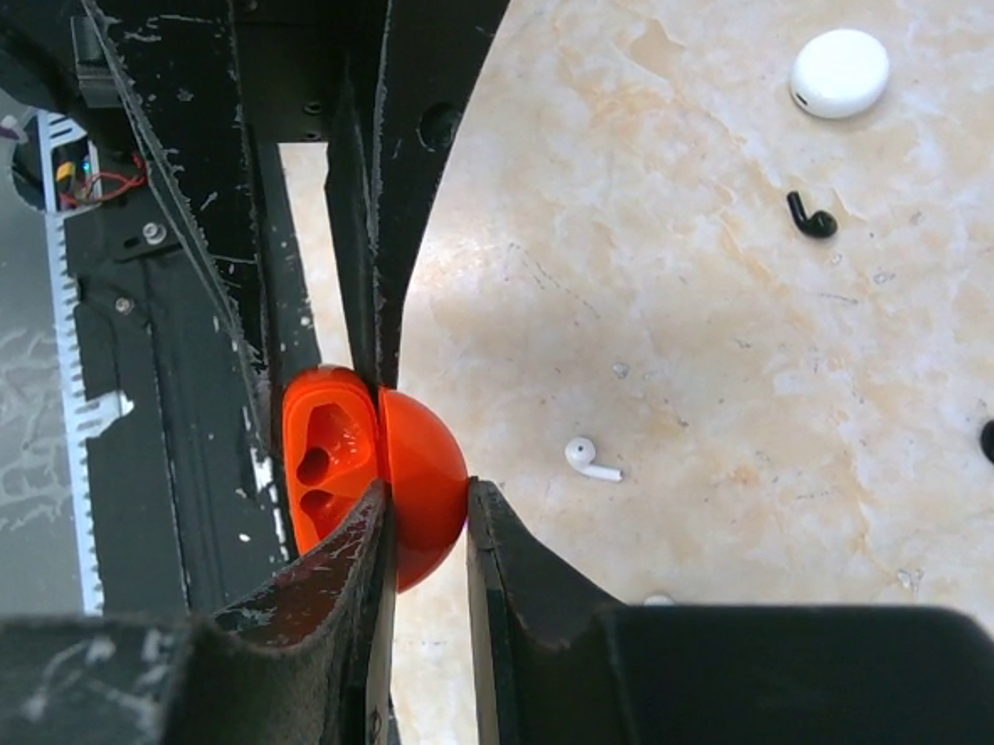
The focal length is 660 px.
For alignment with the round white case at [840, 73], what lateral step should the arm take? Best guess: 21.3cm to the right.
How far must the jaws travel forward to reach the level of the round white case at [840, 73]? Approx. 28.3cm.
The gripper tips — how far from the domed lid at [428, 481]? Estimated at 1.5cm.
